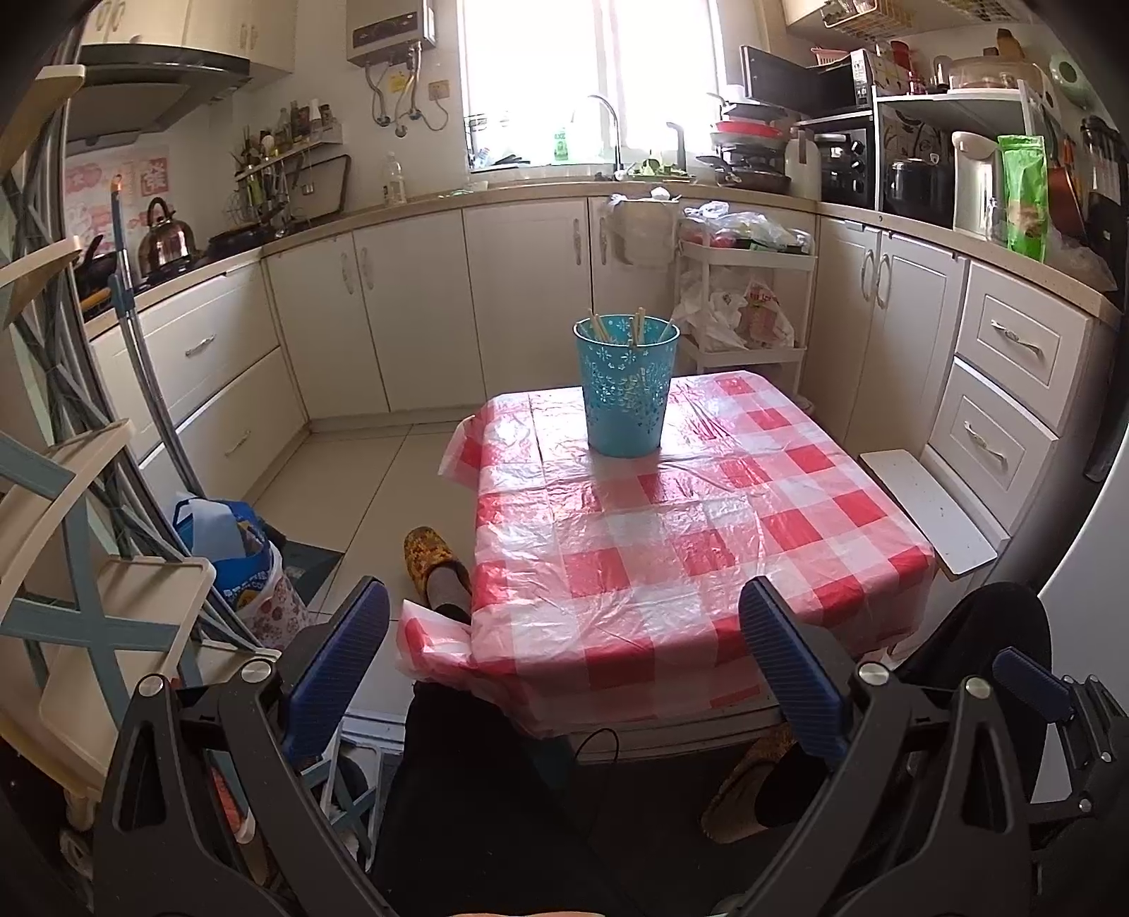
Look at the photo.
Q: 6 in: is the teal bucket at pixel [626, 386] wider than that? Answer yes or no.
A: No.
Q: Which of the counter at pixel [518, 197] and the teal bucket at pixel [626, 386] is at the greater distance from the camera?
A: The counter.
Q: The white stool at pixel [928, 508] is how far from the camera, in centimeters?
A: About 64.4 cm.
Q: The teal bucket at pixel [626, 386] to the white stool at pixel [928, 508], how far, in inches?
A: About 27.9 in.
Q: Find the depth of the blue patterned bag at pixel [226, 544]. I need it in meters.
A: About 0.584 m.
